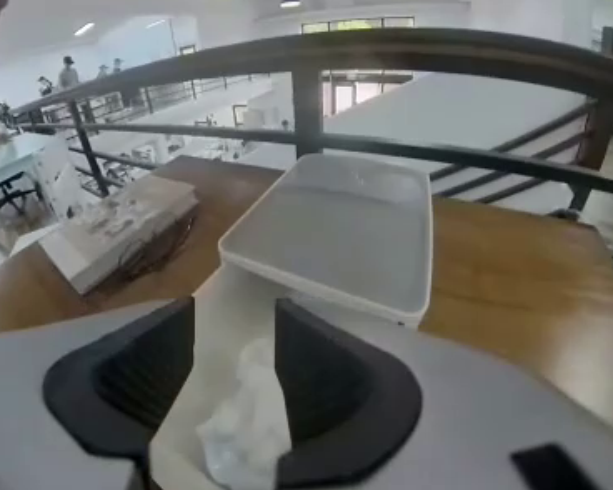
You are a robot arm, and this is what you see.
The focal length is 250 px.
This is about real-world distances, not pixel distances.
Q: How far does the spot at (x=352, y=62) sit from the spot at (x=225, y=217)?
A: It comes to 38.6 cm.
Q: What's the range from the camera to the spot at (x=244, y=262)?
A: 24.9 cm or so.
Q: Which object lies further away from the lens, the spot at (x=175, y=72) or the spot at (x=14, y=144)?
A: The farther one is the spot at (x=14, y=144).
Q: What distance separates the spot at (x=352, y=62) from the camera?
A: I'd say 41.0 cm.
